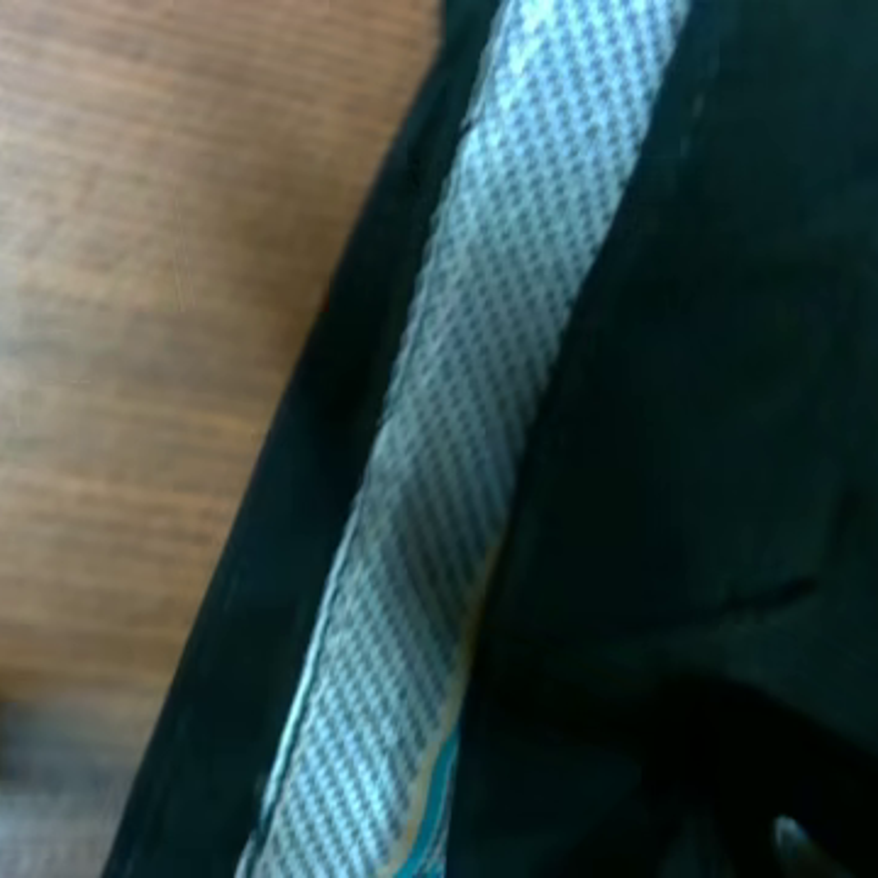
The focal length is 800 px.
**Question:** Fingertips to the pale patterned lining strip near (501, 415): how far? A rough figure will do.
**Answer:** 44 mm, roughly.

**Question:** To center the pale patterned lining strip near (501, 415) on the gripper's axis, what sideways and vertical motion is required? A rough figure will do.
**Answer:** Move the gripper 23 mm to the right and 30 mm up.

